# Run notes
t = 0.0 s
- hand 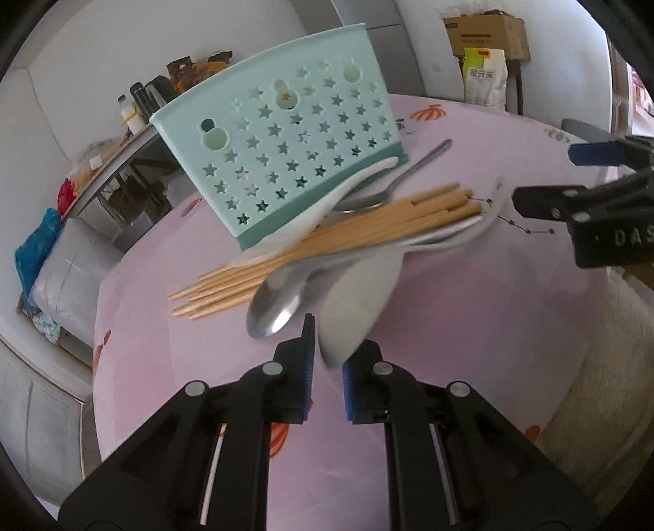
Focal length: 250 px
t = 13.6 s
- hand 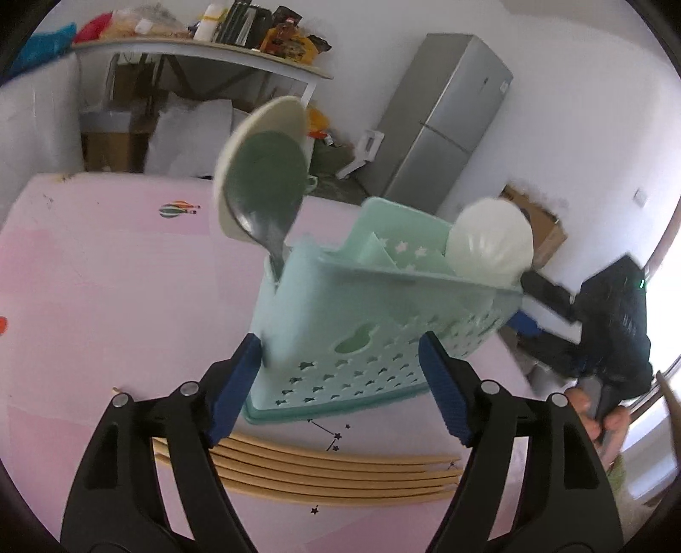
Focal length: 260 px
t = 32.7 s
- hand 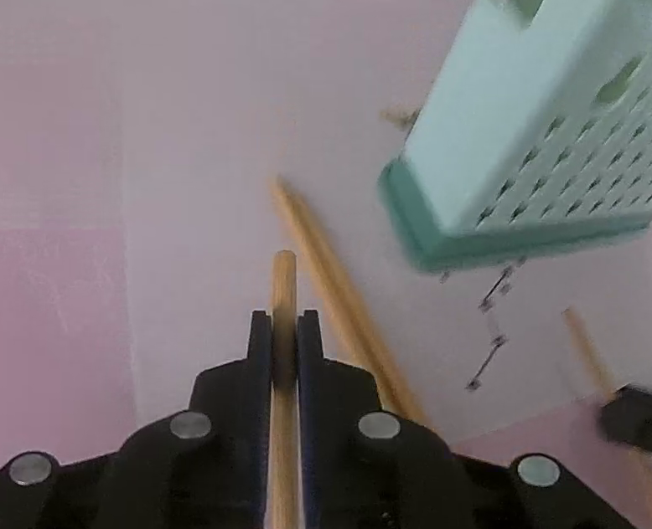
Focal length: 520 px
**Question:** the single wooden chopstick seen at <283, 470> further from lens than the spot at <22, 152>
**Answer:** No.

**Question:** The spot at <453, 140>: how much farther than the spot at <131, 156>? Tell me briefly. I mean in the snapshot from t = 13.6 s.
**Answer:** Approximately 88 cm.

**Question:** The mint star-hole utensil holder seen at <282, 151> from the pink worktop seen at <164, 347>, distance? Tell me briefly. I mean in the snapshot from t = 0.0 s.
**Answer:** roughly 19 cm

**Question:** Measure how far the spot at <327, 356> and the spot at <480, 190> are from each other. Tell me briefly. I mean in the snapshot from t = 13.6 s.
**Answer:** Looks like 219 cm.

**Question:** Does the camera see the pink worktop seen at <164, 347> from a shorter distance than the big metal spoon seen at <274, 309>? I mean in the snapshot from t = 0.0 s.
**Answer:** No.

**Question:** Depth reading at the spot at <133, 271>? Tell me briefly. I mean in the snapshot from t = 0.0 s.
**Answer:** It's 32 cm away.

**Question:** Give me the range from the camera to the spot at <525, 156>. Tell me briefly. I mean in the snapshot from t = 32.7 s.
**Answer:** Somewhere near 16 cm.

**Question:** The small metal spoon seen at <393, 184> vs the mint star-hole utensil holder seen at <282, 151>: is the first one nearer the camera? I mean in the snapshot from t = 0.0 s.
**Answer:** No.

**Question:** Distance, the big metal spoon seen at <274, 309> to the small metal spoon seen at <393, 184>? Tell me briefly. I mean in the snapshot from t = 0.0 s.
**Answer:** About 14 cm.

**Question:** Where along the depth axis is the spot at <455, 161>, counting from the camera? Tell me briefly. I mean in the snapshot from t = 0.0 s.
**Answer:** 21 cm from the camera.

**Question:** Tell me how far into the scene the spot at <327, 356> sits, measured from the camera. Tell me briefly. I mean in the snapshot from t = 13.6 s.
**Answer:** Maybe 11 cm.

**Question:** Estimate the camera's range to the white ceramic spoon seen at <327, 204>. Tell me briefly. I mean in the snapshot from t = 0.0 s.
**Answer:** The camera is 19 cm from the white ceramic spoon seen at <327, 204>.

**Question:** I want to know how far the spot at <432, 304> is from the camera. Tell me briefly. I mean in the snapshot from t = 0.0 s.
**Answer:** 13 cm or so.

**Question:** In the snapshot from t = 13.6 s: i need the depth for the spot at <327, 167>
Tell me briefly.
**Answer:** 190 cm from the camera.

